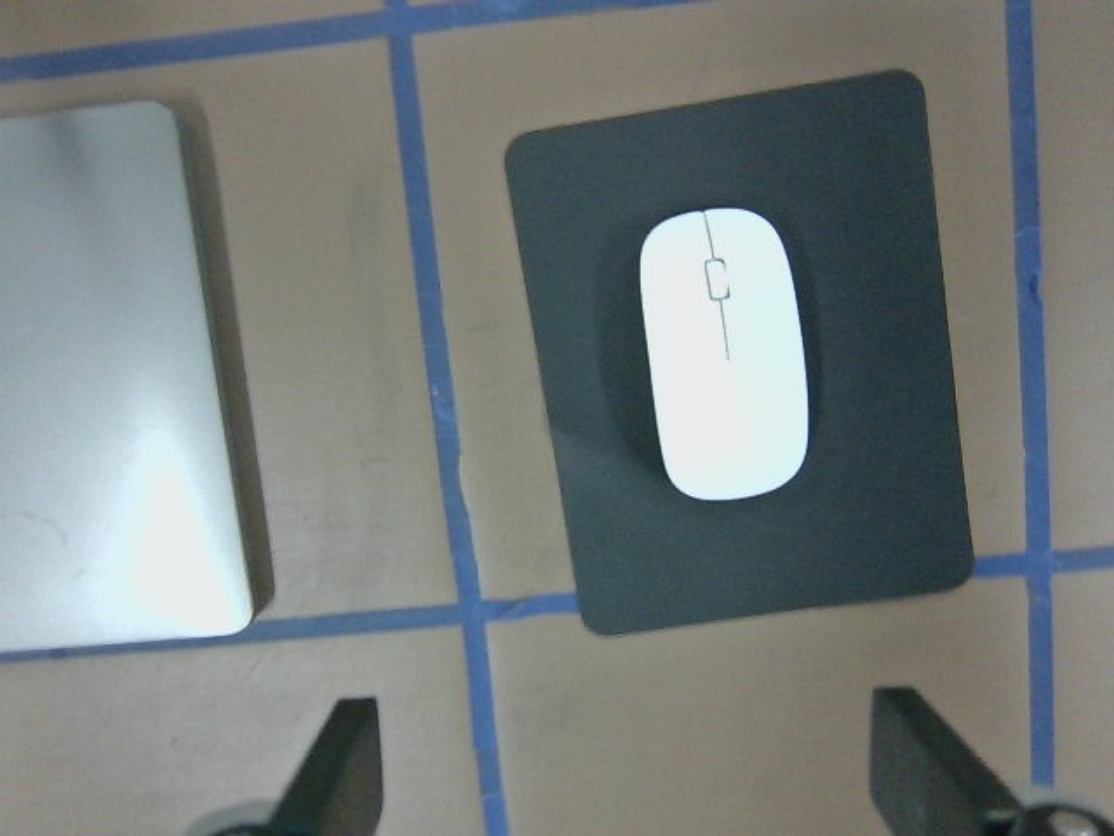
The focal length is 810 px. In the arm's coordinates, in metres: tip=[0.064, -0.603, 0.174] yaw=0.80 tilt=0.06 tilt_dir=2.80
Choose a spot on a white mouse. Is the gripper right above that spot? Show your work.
White mouse: pixel (721, 317)
Spot straight below the gripper: (601, 531)
Gap right in the picture ≈ 0.046 m
Gap up in the picture ≈ 0.085 m
Picture right, in the arm's axes = (cos(yaw), sin(yaw)) = (cos(0.80), sin(0.80)) = (0.697, 0.717)
Picture up, in the arm's axes = (-sin(yaw), cos(yaw)) = (-0.717, 0.697)
Move = gap right · picture right + gap up · picture up = 0.046 · (0.697, 0.717) + 0.085 · (-0.717, 0.697) = (-0.029, 0.092) m
Target = tip + move = (0.064, -0.603) + (-0.029, 0.092) = (0.035, -0.511) m
Length of the move = √((-0.029)² + 0.092²) = 0.096 m
Lined up (within 0.02 m)? 0.096 ≥ 0.02, so no
